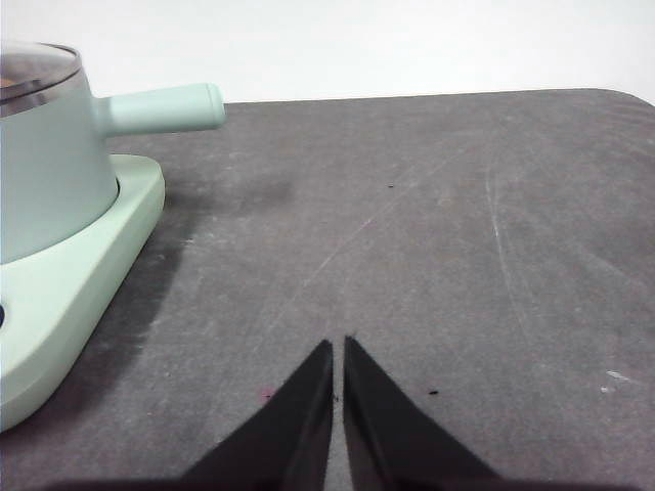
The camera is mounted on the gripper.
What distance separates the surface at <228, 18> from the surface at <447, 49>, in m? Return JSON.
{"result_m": 0.308}

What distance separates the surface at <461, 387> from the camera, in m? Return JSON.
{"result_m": 0.253}

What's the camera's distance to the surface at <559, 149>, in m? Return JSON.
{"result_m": 0.514}

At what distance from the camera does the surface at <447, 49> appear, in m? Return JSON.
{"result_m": 0.657}

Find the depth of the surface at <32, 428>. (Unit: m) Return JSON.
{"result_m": 0.238}

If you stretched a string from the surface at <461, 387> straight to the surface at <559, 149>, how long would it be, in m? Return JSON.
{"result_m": 0.366}

